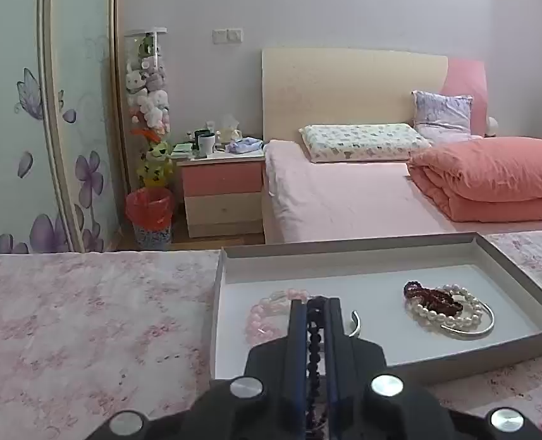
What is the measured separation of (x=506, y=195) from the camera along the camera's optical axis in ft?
3.921

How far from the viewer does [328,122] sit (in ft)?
7.548

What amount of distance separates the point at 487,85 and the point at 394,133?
3.194 feet

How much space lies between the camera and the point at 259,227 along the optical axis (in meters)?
2.209

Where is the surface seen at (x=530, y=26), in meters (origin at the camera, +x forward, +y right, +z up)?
(2.147, 1.887, 1.463)

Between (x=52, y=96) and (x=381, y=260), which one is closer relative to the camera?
(x=381, y=260)

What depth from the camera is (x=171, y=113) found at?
2.284m

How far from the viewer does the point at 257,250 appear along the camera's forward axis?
17.89 inches

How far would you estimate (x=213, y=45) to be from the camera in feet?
7.050

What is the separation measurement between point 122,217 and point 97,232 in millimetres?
409

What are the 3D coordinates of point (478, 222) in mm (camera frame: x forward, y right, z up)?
(1268, 749, -9)

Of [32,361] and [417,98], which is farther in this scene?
[417,98]

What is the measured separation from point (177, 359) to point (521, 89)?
2.992 metres

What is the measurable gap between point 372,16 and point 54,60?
5.989 feet

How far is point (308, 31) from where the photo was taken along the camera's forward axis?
2153mm

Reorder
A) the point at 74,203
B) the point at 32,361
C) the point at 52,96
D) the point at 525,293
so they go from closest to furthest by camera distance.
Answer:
the point at 32,361, the point at 525,293, the point at 52,96, the point at 74,203

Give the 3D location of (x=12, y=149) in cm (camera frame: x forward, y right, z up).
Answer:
(114.0, -92.3, 24.2)

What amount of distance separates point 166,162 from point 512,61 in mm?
2476

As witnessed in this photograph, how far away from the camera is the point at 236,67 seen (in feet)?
7.251

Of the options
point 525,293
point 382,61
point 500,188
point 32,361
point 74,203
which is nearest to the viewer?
point 32,361

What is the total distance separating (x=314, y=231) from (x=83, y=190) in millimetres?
1163

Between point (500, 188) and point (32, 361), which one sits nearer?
point (32, 361)

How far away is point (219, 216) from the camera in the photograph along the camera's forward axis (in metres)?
2.184
